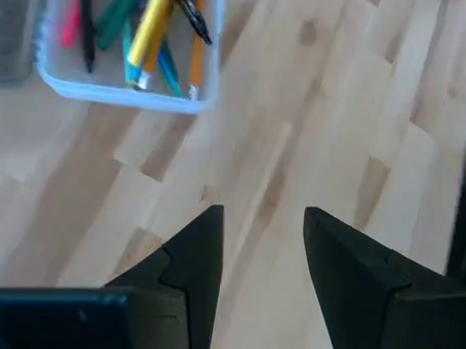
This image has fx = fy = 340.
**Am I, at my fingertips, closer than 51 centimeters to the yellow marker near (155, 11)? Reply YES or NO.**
YES

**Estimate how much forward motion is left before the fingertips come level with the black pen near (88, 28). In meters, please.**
0.197 meters

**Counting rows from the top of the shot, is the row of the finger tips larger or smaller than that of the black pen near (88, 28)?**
larger

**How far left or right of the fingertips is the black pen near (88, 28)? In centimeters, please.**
13.4 centimeters to the left

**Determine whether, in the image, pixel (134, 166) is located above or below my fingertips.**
above

